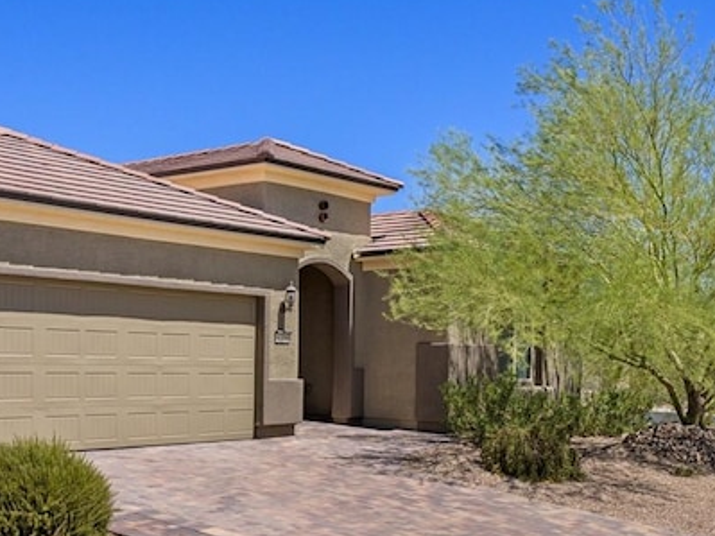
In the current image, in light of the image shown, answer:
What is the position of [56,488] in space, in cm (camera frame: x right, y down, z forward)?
(-257, 188, 963)

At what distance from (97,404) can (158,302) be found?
1.90 metres

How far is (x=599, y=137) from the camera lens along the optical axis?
53.3 feet

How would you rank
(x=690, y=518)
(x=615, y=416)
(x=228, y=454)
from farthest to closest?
(x=615, y=416) → (x=228, y=454) → (x=690, y=518)

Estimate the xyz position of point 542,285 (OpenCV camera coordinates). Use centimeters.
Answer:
(257, 25, 1582)

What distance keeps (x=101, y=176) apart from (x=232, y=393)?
408 cm

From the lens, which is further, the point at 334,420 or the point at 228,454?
the point at 334,420

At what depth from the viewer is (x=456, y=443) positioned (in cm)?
1863

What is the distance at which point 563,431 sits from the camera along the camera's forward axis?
53.3ft

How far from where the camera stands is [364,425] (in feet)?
75.0

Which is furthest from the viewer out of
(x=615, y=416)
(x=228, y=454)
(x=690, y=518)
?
(x=615, y=416)

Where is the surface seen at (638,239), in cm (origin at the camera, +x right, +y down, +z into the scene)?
(400, -41, 1618)

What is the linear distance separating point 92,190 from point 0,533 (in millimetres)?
8261

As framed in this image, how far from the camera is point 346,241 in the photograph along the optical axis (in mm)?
22653

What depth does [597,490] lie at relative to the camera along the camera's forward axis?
14.9 metres

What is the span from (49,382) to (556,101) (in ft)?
27.3

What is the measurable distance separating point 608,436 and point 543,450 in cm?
681

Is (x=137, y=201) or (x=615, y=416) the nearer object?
(x=137, y=201)

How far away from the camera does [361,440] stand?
770 inches

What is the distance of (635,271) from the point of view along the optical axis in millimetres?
15111

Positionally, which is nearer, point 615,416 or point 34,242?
point 34,242

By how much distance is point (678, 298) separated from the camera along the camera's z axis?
15130mm

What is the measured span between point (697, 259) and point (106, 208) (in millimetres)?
8511
